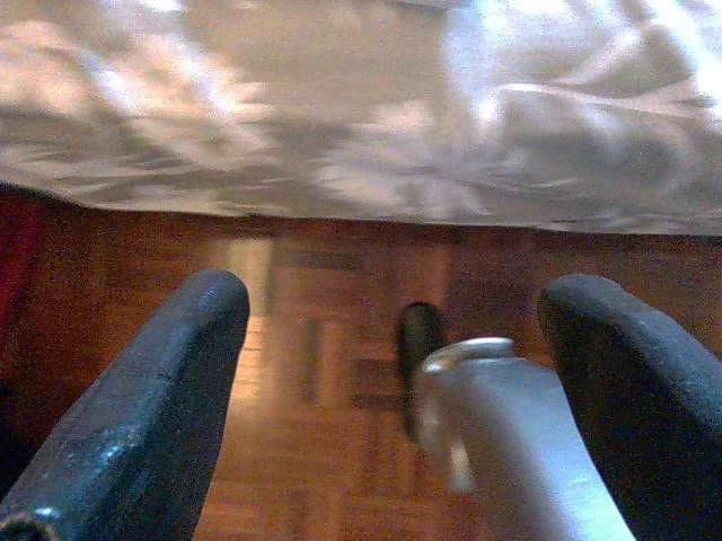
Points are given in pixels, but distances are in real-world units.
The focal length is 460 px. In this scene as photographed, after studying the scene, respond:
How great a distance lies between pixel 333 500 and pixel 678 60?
0.645 metres

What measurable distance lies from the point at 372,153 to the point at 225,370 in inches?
8.84

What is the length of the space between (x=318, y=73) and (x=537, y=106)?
0.123m

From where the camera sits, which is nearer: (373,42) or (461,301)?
(373,42)

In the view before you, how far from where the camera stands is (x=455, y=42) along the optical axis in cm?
23.3

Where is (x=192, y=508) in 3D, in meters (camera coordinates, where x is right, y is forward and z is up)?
(-0.027, 0.071, -0.038)

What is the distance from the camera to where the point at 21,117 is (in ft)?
0.930

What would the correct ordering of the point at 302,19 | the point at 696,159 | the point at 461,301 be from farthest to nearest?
the point at 461,301
the point at 696,159
the point at 302,19

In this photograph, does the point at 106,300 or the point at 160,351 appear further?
the point at 106,300

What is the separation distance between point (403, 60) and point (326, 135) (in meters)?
0.065

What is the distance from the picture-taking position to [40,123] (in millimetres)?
288

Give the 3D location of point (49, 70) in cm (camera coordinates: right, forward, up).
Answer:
(-17.9, 25.9, 11.6)

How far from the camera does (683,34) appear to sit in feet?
0.742

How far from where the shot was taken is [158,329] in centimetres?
7.2

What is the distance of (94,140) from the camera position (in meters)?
0.300

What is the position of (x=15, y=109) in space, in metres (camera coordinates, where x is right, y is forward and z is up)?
(-0.213, 0.278, 0.100)

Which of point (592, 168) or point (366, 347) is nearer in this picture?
point (592, 168)

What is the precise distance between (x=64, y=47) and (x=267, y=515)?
24.81 inches

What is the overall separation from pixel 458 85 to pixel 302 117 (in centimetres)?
9.2

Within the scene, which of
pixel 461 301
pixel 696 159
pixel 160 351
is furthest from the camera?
pixel 461 301

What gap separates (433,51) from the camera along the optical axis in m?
0.236

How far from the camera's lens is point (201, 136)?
0.289 m

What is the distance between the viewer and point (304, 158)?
30.3 cm
